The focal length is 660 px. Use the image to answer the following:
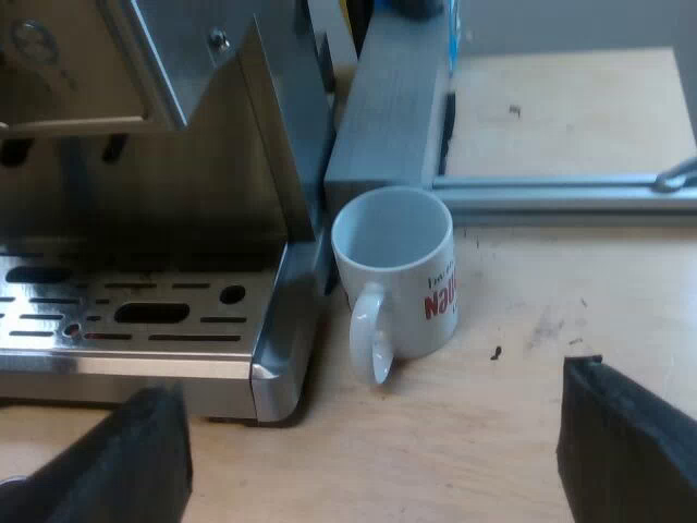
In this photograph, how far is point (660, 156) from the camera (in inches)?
23.19

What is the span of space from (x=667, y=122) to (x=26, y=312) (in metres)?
0.57

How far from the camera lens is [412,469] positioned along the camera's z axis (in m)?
0.43

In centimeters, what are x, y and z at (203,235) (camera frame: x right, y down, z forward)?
(-12.2, -3.0, 52.5)

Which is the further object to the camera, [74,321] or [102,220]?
[102,220]

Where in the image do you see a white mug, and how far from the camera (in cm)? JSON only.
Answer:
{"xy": [398, 272], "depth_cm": 42.1}

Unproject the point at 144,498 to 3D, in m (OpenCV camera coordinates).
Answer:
(-0.029, 0.031, 0.092)

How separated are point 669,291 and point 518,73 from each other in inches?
12.68

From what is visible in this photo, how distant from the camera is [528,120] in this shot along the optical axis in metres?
0.66

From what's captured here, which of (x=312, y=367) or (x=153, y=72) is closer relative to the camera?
(x=153, y=72)

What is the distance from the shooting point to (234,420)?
47.3 centimetres

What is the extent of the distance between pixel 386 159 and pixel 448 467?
0.23 metres

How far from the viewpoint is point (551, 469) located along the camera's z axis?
16.21 inches

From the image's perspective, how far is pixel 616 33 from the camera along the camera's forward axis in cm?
78.0

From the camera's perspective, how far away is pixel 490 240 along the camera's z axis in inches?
21.80

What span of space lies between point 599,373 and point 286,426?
0.38 meters

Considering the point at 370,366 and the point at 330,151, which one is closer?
the point at 370,366

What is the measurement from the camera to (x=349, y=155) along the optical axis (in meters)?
0.52
